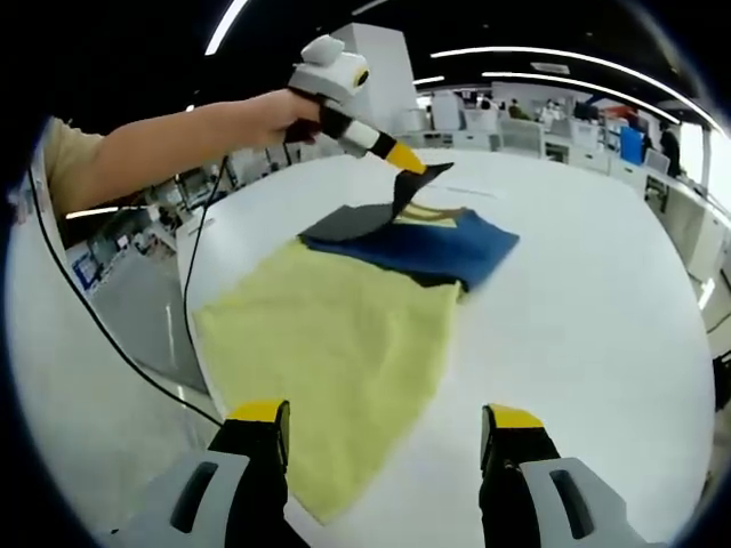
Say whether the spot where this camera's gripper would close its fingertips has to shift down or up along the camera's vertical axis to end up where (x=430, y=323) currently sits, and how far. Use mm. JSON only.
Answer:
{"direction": "up", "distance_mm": 28}

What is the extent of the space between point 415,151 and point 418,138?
6.644 feet

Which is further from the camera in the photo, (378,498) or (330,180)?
(330,180)

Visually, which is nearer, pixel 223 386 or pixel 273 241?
pixel 223 386

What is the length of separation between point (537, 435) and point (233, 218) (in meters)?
1.004

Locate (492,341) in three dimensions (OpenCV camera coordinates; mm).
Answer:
(97, 42, 184)

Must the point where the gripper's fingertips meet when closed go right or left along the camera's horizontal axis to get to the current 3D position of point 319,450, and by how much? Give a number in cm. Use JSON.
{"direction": "left", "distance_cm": 5.2}

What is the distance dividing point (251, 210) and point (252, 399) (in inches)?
31.41

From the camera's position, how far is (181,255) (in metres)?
0.652

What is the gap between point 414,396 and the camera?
162mm

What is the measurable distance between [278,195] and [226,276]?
58.3cm

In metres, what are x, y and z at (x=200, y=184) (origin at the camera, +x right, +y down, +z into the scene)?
(-4.138, -2.527, 4.123)

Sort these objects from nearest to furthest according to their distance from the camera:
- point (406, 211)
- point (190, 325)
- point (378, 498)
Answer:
point (378, 498)
point (190, 325)
point (406, 211)

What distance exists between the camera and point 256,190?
1.228 m

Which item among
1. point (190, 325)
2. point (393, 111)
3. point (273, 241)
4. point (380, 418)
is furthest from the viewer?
point (393, 111)

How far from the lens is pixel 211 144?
0.164m

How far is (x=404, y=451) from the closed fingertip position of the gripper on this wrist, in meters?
0.049

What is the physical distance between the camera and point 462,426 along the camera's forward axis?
5.41 inches

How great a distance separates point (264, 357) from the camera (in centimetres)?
22.1

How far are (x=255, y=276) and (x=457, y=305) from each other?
1.010 feet

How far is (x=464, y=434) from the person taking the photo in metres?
0.132

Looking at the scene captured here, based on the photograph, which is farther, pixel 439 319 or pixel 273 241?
pixel 273 241

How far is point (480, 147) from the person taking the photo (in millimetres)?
1882

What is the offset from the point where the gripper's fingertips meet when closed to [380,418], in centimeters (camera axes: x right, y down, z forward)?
(-0.9, 3.3, 2.6)

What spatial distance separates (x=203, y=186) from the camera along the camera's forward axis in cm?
419.2

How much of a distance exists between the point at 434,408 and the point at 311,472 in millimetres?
98

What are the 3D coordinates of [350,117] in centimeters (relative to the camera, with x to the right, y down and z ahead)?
(-2.8, -17.7, 19.6)
